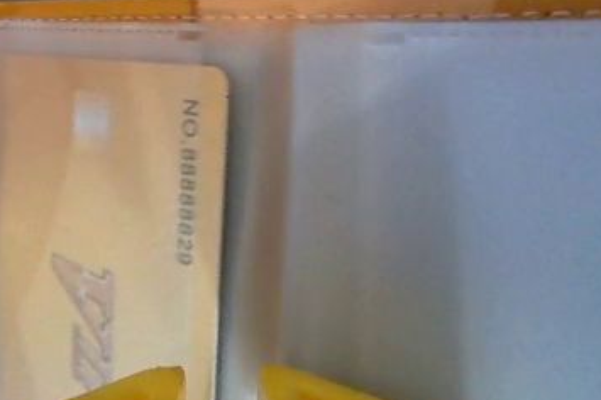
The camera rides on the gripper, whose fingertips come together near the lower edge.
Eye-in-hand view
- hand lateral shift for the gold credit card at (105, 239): 2.0 cm left
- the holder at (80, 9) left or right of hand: Left
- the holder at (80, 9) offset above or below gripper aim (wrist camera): 4.3 cm up
